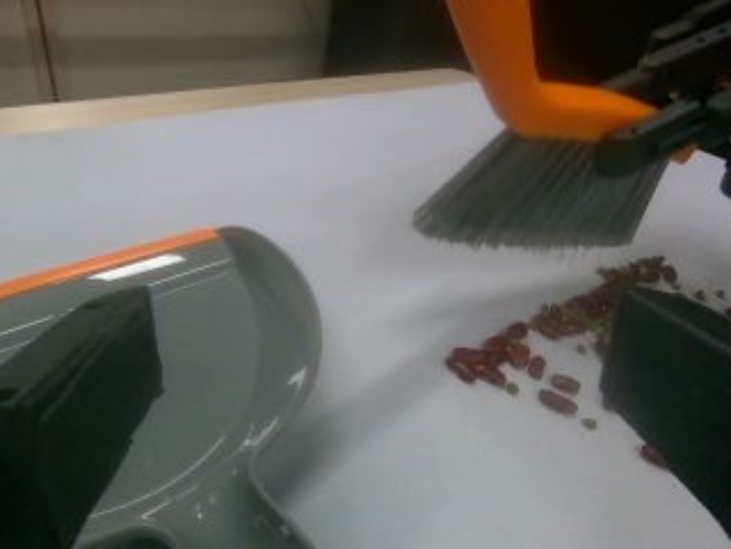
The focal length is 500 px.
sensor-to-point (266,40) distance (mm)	1575
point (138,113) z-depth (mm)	419
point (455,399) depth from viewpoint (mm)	214
